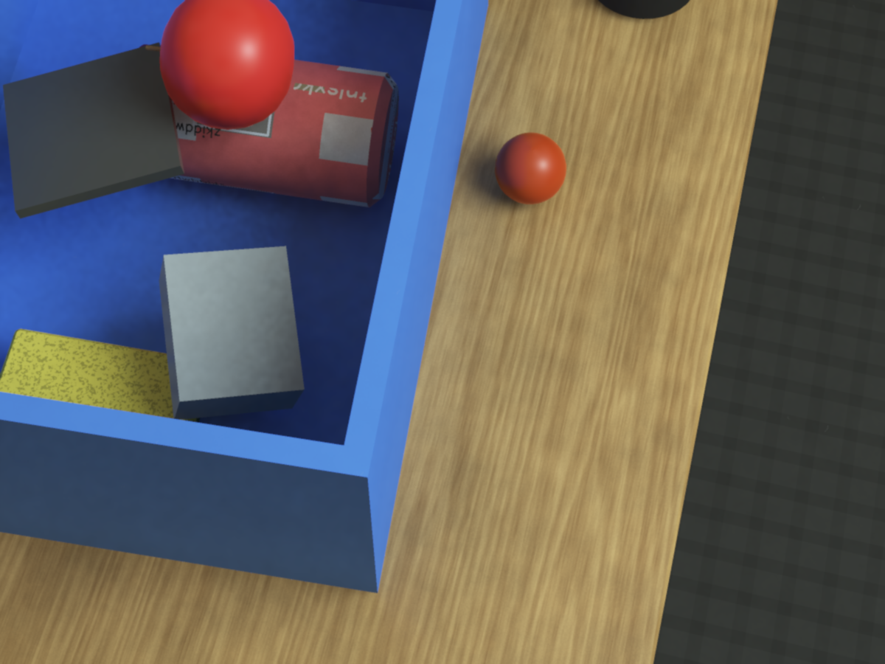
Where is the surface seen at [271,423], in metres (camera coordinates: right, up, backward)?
(-0.096, -0.051, -0.872)

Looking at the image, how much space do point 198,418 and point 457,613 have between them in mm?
181

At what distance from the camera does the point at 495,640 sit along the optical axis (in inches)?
32.30

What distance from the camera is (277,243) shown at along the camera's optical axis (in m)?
0.92

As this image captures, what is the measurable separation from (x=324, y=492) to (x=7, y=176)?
0.36 metres

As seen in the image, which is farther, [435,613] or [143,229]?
[143,229]

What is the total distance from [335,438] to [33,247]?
0.722ft

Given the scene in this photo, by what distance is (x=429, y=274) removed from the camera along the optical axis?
2.813 ft

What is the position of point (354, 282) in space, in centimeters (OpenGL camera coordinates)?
(-5.2, 2.9, -91.3)

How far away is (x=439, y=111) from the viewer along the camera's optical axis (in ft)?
2.52

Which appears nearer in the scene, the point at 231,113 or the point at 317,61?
the point at 231,113

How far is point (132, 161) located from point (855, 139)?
4.560 ft

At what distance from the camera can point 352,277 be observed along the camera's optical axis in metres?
0.91

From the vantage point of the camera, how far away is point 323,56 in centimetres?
98.6

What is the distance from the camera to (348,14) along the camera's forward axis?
100.1 centimetres

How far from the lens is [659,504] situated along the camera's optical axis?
2.808ft

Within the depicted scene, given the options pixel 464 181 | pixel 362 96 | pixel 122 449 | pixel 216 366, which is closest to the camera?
pixel 122 449
